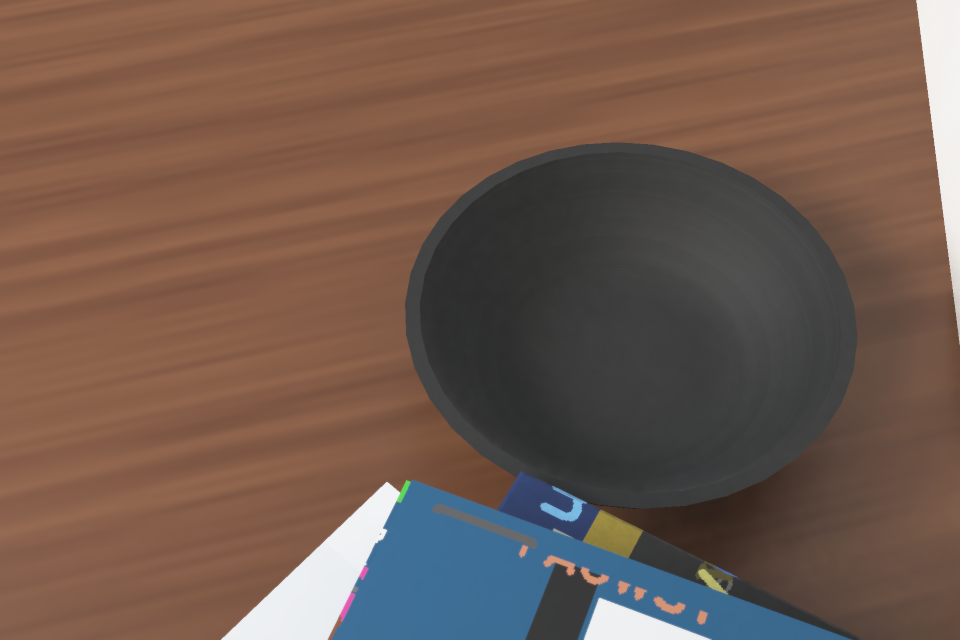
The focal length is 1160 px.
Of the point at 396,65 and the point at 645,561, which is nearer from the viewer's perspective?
the point at 645,561

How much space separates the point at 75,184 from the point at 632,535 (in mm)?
170

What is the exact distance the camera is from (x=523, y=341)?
0.253 meters

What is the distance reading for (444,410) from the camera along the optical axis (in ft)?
0.718

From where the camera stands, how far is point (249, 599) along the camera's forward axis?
224 mm

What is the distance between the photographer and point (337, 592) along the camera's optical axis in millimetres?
177

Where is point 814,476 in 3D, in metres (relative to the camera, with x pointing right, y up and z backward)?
(0.069, -0.032, -0.237)

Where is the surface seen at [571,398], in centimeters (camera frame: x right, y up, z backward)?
(1.9, -1.7, -24.4)

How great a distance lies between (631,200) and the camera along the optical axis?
10.29 inches

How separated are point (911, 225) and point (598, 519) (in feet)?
0.410

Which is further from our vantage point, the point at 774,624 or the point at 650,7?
the point at 650,7

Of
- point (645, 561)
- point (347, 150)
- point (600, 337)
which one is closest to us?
point (645, 561)

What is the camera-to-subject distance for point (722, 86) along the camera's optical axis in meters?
0.304

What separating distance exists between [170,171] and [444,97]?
0.238 feet

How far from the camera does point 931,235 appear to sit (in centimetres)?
27.3

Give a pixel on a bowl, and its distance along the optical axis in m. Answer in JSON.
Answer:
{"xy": [631, 324], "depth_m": 0.255}

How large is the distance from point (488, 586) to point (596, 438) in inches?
3.21

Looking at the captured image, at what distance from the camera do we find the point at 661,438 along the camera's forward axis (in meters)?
0.238
